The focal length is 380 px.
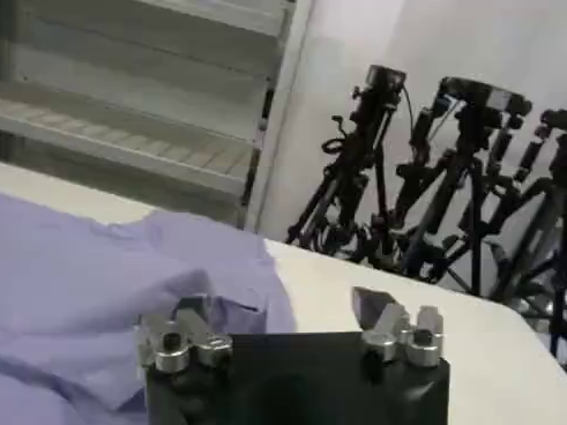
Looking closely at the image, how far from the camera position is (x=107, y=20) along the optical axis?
1.17 meters

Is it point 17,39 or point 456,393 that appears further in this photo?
point 17,39

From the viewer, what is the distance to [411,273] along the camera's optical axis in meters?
1.07

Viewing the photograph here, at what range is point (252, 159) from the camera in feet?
2.60

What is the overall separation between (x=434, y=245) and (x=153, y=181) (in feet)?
3.03

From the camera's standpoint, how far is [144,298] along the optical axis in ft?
1.13

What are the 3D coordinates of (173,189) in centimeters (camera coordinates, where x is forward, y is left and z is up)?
(130.1, 37.6, 7.6)

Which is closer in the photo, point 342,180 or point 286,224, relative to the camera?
point 342,180

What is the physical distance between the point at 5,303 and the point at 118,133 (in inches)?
32.03

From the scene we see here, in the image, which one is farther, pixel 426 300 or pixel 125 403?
pixel 426 300

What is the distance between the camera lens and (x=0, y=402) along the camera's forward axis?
0.23 metres

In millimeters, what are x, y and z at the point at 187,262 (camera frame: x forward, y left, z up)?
(431, 109, -57)

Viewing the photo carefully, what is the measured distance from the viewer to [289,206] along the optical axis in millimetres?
1329

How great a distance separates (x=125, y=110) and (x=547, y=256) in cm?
134.7

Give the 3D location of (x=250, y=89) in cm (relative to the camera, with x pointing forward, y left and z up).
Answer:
(119.7, 10.5, 38.2)

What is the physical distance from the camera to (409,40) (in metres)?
1.29

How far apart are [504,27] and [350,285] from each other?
124.9 cm

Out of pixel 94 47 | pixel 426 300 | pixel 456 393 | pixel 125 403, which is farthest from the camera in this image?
pixel 94 47

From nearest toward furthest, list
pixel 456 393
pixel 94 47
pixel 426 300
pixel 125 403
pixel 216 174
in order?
pixel 125 403
pixel 456 393
pixel 426 300
pixel 216 174
pixel 94 47

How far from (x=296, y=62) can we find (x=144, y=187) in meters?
0.65

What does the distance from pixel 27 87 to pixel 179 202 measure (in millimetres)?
614

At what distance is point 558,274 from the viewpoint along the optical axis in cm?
101.1

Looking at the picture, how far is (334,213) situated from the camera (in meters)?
1.02
